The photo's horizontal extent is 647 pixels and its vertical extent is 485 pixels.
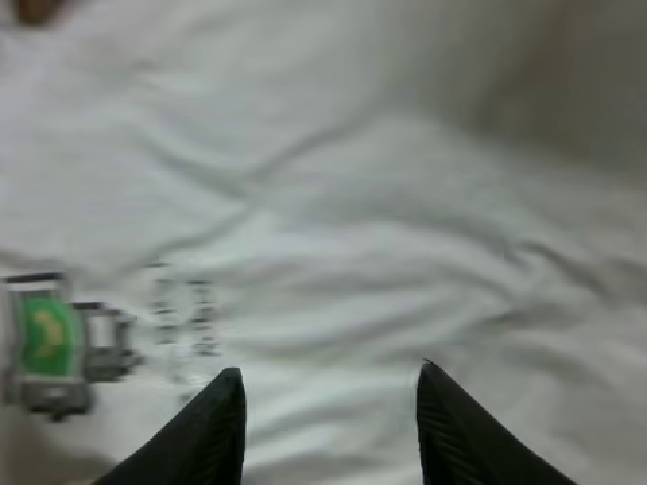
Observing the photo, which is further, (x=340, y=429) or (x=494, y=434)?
(x=340, y=429)

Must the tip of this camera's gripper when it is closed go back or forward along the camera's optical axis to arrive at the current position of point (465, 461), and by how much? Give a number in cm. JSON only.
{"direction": "back", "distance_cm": 3.0}

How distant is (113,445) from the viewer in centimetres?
29.9

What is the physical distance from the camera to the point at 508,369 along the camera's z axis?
203 millimetres

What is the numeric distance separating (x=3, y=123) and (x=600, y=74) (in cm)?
39.8

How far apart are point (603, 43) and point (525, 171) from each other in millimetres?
62

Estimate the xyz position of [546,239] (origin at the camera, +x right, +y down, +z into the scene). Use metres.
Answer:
(0.101, -0.002, 0.196)

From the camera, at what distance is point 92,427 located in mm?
308

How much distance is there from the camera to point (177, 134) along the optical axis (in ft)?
0.898

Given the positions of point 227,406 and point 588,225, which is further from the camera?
point 588,225

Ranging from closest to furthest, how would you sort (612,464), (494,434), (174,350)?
(494,434), (612,464), (174,350)

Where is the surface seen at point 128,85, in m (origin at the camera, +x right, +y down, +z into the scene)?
(-0.129, -0.104, 0.289)

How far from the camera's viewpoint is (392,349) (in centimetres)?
22.4

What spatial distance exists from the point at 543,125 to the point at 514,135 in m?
0.013

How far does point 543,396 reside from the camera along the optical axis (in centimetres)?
19.8

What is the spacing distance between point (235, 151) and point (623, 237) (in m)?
0.201

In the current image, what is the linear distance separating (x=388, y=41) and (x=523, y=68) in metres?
0.067

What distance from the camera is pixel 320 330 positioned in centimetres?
23.9

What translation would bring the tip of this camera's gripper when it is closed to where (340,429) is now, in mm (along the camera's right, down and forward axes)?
(8, 66, 140)

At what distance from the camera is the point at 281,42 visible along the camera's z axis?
0.245 meters

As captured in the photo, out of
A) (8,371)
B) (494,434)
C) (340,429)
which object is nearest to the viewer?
(494,434)

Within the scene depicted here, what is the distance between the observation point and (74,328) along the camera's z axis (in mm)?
314

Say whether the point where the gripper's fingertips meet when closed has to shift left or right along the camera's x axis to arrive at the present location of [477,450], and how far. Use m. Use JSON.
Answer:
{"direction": "right", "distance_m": 0.021}

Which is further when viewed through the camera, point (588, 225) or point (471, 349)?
point (471, 349)

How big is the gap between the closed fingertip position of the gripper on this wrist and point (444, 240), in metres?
0.137

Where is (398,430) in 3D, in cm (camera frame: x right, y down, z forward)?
(3.8, 9.6, 22.3)

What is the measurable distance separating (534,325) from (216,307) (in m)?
0.175
